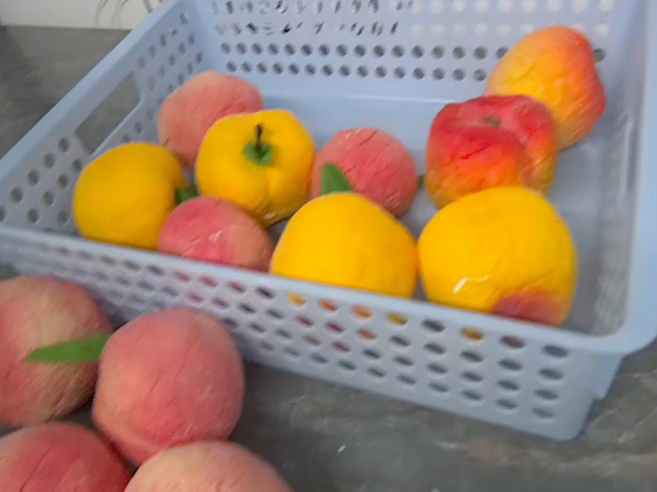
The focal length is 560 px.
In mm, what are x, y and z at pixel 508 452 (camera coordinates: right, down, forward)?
(81, 87, 245)

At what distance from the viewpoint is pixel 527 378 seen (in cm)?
21.5

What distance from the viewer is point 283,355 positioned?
278 millimetres

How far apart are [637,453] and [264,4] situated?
37.1 centimetres

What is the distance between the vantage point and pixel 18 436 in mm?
220

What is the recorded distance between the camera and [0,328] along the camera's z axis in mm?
263

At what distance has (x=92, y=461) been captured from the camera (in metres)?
0.219

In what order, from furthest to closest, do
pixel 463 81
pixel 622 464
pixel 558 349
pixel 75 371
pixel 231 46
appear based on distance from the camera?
pixel 231 46 → pixel 463 81 → pixel 75 371 → pixel 622 464 → pixel 558 349

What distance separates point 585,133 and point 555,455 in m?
0.183

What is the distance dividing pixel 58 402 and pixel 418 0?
32.1 centimetres

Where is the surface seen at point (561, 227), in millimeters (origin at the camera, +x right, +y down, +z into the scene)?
(101, -7, 243)

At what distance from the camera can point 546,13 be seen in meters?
0.359

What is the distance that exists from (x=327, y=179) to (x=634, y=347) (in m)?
0.175

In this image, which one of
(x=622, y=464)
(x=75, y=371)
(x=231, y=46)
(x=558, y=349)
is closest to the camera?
(x=558, y=349)

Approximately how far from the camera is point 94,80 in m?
0.376

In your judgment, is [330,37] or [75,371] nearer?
[75,371]

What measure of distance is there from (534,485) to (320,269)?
127mm

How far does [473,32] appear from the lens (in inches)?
15.10

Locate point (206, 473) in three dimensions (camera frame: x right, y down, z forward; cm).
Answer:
(-4.4, 7.6, 19.4)

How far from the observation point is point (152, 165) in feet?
1.101

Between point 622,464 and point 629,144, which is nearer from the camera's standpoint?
point 622,464

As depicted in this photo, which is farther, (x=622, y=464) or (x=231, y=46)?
(x=231, y=46)

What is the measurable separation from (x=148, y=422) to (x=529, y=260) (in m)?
0.172
